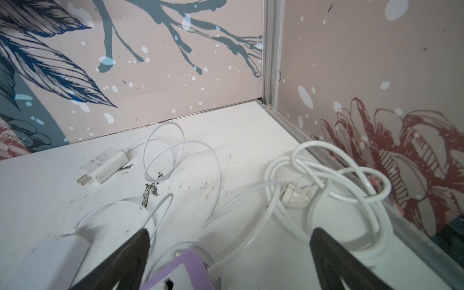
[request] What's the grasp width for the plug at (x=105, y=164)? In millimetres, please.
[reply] 43 millimetres, roughly.
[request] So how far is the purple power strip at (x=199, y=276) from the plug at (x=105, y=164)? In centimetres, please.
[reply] Approximately 24.9 centimetres.
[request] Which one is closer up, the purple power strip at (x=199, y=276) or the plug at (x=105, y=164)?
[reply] The purple power strip is in front.
